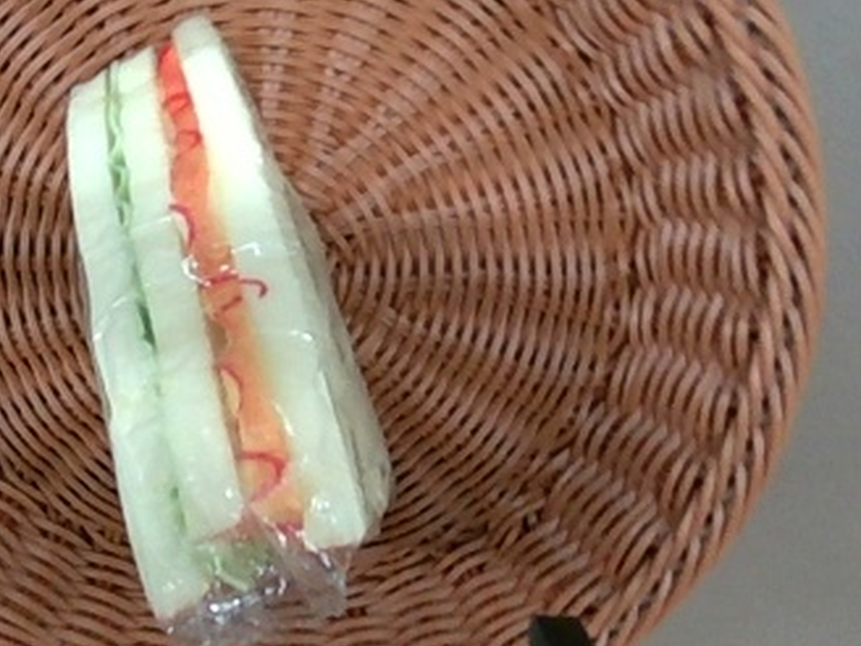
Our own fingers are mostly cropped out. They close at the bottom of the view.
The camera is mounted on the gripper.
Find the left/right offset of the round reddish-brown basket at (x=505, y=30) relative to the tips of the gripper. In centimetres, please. right by 6.8 centimeters
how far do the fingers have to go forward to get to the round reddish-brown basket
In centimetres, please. approx. 14.5 centimeters
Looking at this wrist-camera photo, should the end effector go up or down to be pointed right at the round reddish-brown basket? up
